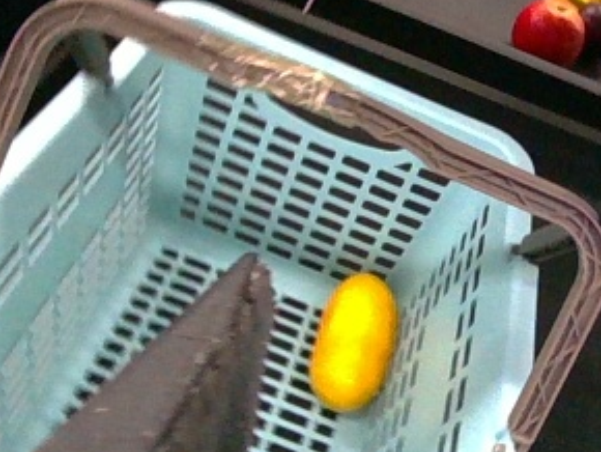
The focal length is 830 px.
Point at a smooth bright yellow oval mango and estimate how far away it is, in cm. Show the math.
Pixel: (353, 339)
Endpoints: (334, 411), (375, 274)
Apparent size = √((375 − 334)² + (411 − 274)²) = 143 px
Physical size ≈ 10.6 cm
Depth = focal length × physical size ÷ apparent size = 830 × 10.6 ÷ 143 = 61.5 cm
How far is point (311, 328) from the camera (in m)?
0.659
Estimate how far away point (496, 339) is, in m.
0.466
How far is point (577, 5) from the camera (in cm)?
126.6
